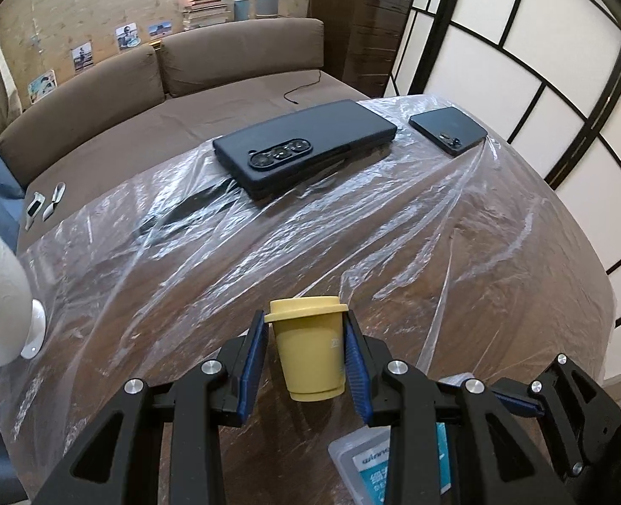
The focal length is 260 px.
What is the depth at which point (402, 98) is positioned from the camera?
0.992 ft

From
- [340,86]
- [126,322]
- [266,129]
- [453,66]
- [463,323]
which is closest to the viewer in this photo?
[126,322]

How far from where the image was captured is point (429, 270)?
162 millimetres

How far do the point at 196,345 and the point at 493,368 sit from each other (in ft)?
0.61

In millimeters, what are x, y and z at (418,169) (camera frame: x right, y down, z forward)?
(98, -76, 216)

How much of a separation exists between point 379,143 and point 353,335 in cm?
18.4

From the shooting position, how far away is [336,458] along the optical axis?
0.327ft

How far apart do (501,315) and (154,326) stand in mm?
230

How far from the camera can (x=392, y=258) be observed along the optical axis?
16.3 cm

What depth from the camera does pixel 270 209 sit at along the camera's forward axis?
0.17 metres

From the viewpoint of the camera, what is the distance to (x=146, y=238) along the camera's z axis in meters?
0.15

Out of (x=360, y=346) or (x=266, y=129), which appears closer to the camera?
(x=360, y=346)

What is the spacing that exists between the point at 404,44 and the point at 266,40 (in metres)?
0.82

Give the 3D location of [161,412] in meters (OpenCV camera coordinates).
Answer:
(-0.046, 0.050, 0.060)

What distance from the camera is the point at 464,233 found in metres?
0.18

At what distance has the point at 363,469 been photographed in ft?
0.32

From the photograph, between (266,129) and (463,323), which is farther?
(266,129)

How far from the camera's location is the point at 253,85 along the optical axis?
114.6 centimetres

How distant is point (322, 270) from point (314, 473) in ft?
0.37

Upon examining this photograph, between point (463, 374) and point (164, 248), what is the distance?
203mm

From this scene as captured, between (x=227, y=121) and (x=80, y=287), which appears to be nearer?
(x=80, y=287)

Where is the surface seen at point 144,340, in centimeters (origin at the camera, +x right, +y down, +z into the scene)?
(-9.1, 4.8, 11.7)

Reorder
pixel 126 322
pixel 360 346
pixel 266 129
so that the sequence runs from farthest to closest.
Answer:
pixel 266 129 > pixel 126 322 > pixel 360 346
